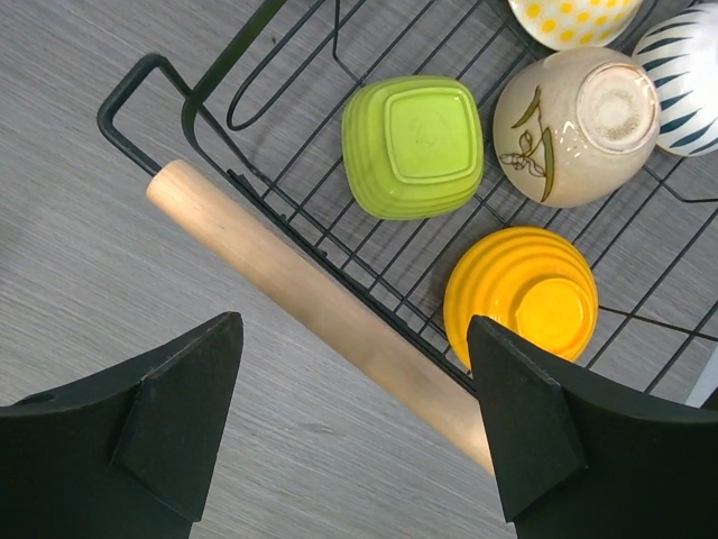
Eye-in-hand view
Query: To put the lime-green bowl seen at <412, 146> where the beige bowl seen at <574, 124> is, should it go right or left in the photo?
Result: Right.
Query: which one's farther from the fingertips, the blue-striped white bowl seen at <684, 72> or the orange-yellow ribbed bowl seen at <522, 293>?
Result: The blue-striped white bowl.
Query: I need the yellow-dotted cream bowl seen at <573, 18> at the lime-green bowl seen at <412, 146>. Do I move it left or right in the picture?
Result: Left.
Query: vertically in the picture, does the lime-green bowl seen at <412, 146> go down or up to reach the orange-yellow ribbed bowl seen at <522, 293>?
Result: Down.
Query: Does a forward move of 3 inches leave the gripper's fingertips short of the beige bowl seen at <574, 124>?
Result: Yep.
